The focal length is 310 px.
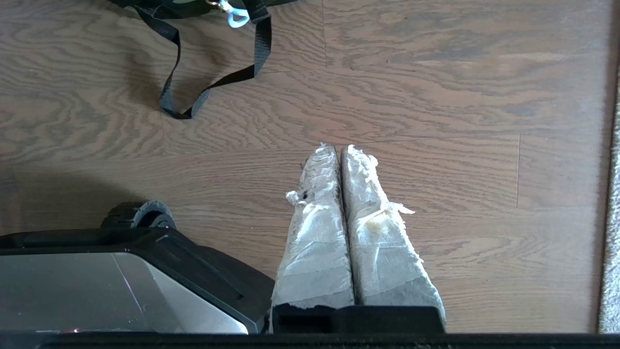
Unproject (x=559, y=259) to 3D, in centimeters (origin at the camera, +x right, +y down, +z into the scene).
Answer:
(44.9, 14.9, 55.8)

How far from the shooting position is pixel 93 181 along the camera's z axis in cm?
59.4

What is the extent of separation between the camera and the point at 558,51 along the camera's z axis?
0.49m

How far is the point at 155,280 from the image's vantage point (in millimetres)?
329

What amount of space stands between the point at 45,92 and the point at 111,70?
139 mm

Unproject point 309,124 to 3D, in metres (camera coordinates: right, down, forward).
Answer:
(-0.003, -0.091, 0.544)

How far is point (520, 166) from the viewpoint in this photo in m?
0.53

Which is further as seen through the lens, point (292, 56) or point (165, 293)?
point (292, 56)

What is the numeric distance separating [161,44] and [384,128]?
1.358 feet

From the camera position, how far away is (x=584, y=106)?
505mm

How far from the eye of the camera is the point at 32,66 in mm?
564

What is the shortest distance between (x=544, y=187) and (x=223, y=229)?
0.57 metres

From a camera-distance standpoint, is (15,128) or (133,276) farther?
(15,128)

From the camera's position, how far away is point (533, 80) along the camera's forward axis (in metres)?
0.50

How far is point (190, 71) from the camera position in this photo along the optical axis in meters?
0.54

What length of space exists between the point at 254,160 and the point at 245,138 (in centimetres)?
4.2

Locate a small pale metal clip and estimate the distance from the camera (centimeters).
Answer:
[234,16], 47.4 centimeters
